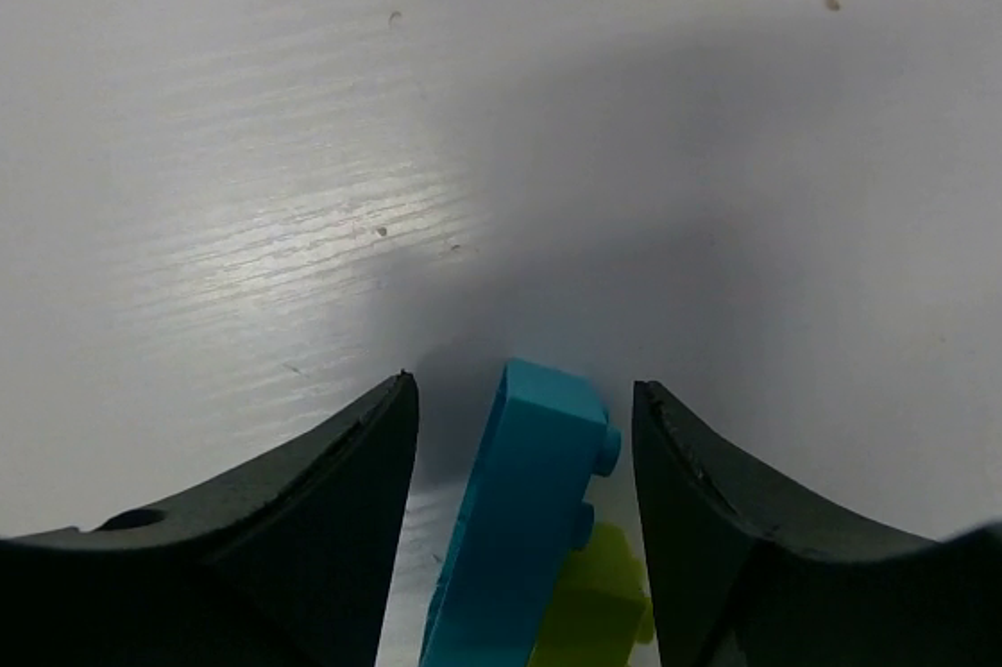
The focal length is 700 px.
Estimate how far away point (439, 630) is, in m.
0.131
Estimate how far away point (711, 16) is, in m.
0.145
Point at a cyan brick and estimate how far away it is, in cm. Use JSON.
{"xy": [509, 555], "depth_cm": 12.8}
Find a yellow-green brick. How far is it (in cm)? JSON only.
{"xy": [589, 628], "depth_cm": 13.3}
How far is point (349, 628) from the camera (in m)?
0.105
